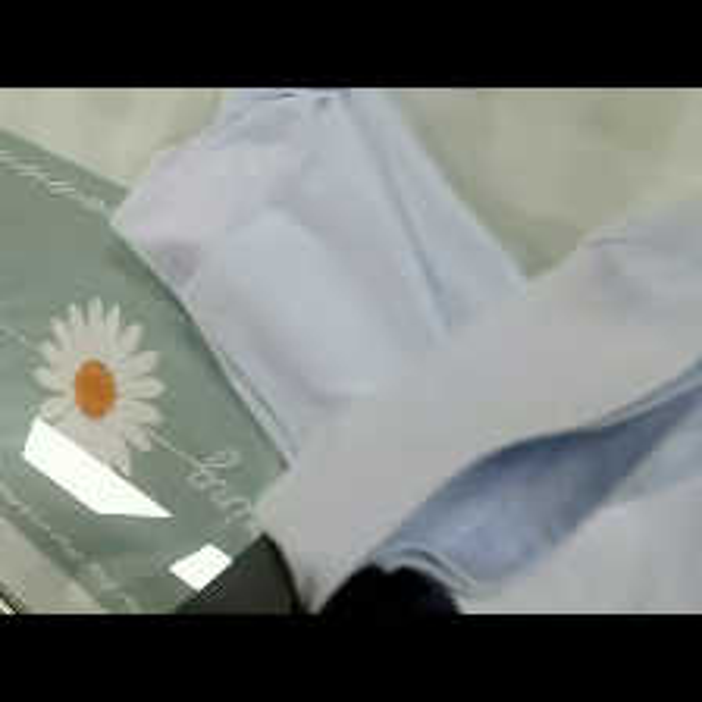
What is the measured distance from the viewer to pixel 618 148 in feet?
1.043

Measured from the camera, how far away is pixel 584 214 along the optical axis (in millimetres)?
325

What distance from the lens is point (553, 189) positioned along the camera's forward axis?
1.087 feet

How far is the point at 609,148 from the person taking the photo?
1.049 feet

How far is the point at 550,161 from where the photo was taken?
332mm
